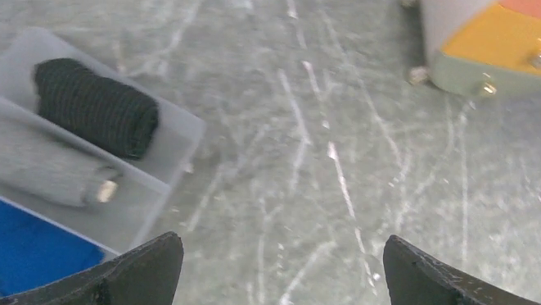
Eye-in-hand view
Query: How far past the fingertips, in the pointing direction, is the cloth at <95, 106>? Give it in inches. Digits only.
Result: 6.9
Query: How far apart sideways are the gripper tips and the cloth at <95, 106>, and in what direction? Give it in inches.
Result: left: 6.8
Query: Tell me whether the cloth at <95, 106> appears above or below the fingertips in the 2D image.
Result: above
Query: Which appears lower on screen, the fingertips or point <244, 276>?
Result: point <244, 276>
